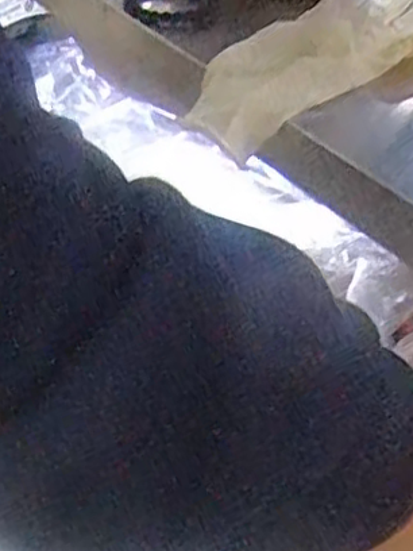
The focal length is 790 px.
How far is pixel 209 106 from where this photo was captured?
0.524 m

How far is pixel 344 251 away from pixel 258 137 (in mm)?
264

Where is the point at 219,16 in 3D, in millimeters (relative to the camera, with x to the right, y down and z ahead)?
(7, -181, 586)

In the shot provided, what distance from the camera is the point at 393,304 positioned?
746 millimetres

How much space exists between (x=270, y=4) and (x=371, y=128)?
0.237 m

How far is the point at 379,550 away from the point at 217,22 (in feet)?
1.356

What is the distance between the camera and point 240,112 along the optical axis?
1.666 ft

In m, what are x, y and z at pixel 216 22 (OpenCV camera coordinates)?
(0.005, -0.177, 0.585)

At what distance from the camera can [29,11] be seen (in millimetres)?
1016

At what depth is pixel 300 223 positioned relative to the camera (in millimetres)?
814

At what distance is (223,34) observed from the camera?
583mm

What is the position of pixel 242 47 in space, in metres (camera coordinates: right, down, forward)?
(0.021, -0.143, 0.529)

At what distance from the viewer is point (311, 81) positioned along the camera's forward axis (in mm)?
509

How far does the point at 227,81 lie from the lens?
0.524m

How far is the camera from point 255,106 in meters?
0.509

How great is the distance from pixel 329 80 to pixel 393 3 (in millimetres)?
106
